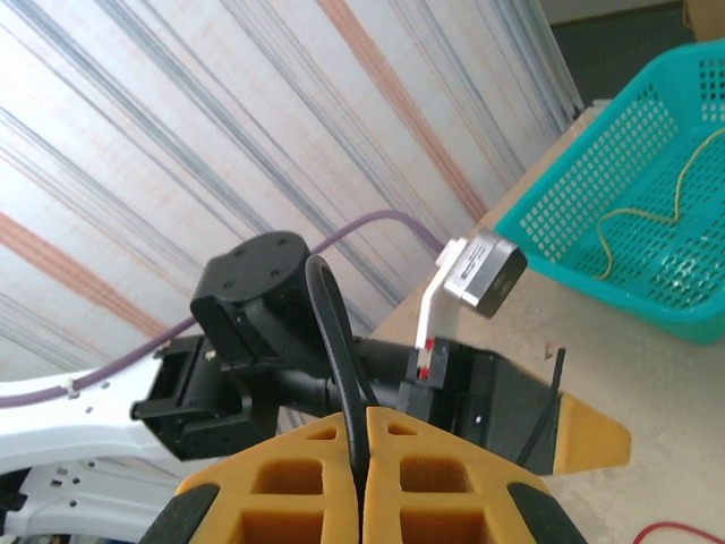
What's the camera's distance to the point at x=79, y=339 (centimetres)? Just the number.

65

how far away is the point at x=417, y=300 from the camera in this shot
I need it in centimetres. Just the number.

73

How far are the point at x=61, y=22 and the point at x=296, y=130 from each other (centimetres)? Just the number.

30

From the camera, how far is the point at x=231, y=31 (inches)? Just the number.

23

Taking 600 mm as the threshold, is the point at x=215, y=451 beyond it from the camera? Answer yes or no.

no

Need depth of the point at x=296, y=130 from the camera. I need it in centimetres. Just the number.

66

